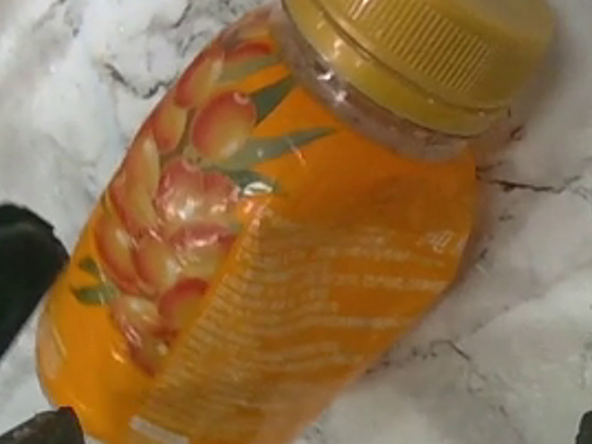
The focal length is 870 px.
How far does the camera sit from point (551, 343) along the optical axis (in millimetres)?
164

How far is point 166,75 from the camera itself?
22.8 cm

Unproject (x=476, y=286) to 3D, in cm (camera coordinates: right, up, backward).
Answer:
(3.7, -1.3, -17.4)

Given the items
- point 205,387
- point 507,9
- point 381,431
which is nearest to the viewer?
point 507,9

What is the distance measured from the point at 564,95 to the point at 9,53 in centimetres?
18.6

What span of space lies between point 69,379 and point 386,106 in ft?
0.25

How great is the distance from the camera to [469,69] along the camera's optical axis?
124 mm

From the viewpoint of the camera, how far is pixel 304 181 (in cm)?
13.0

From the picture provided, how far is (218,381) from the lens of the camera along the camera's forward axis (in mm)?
147

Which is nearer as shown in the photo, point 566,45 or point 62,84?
point 566,45

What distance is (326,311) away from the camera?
5.71 inches

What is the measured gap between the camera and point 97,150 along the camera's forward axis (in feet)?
0.84

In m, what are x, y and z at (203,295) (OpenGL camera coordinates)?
(-0.014, -0.012, -0.138)

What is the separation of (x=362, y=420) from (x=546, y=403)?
5.2cm

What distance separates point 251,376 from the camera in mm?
147

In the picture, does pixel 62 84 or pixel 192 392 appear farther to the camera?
pixel 62 84

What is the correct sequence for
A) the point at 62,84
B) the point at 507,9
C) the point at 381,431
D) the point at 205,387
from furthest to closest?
the point at 62,84, the point at 381,431, the point at 205,387, the point at 507,9

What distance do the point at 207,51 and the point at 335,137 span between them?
0.03 metres

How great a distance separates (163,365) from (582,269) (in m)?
0.08

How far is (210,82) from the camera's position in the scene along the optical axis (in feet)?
0.44

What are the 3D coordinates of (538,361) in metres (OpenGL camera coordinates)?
(0.048, -0.028, -0.167)

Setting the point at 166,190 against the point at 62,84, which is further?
the point at 62,84

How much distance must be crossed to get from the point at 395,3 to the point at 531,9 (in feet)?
0.09
